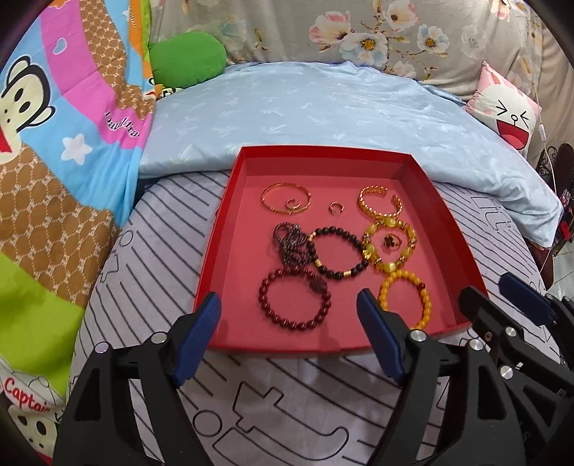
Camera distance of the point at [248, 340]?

16 centimeters

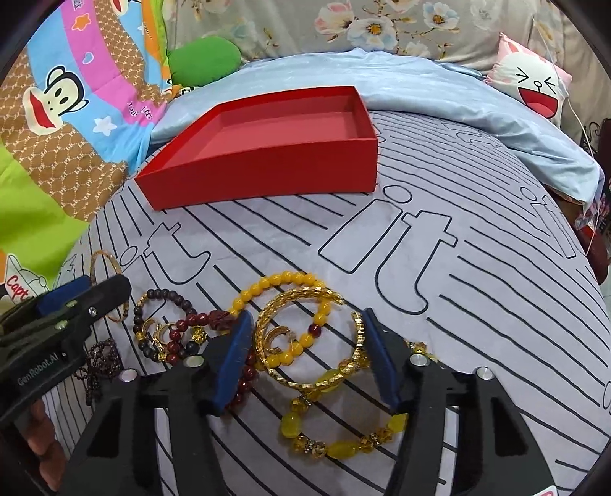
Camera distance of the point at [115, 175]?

32 centimeters

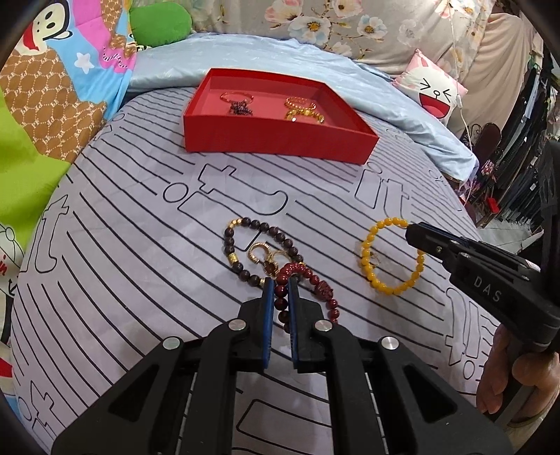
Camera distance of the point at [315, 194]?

22 centimeters

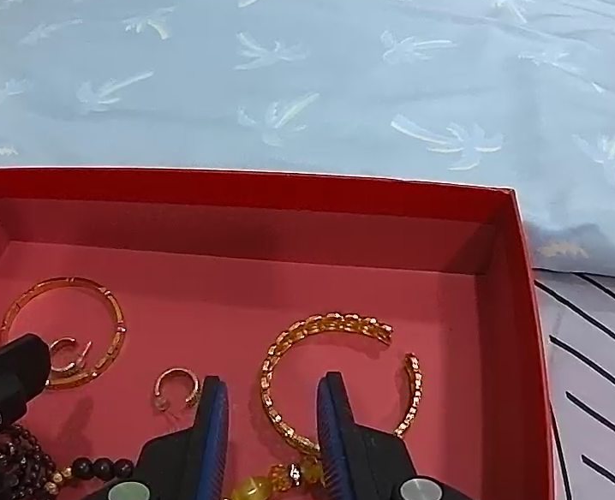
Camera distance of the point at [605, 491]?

15 centimeters

